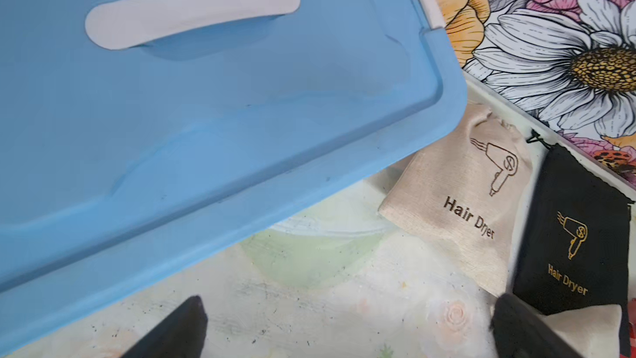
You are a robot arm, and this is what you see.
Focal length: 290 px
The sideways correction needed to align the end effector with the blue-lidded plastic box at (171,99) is 9.7 cm to the left.
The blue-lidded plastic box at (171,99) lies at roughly 15.6 cm from the camera.
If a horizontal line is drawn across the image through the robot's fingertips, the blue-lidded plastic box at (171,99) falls above it.
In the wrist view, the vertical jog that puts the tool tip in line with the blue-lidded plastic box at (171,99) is 3.9 cm up.
